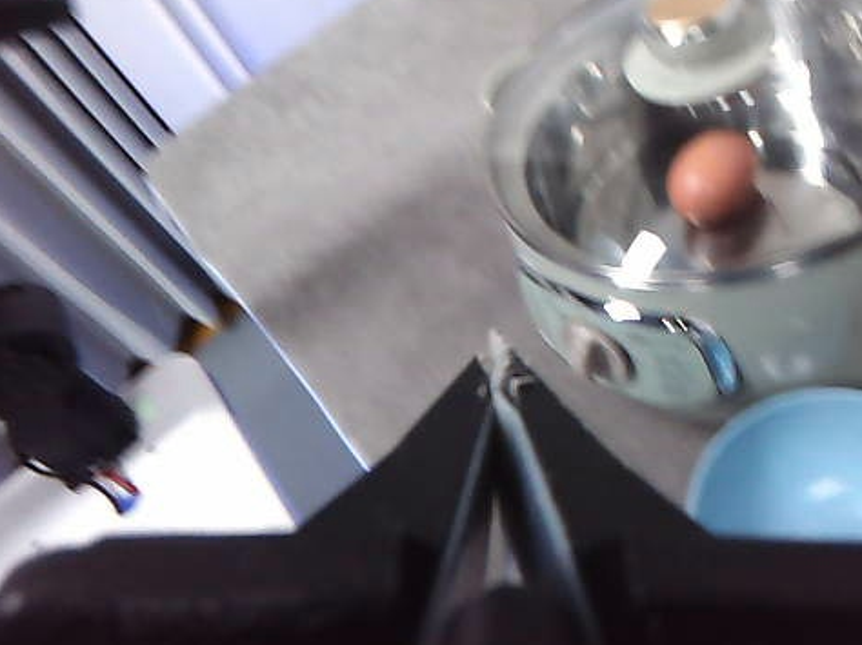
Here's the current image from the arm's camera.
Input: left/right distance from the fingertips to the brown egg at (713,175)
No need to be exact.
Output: 5 inches right
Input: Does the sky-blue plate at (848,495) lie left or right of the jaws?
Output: Right
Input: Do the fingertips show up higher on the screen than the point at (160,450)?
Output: Yes
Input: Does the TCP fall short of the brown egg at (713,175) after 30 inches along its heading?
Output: No
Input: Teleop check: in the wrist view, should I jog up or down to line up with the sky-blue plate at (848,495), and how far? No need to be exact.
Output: 7 inches down
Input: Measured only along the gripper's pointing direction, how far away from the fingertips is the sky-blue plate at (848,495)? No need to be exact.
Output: About 7 inches
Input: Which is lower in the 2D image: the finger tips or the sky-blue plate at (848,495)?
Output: The sky-blue plate at (848,495)
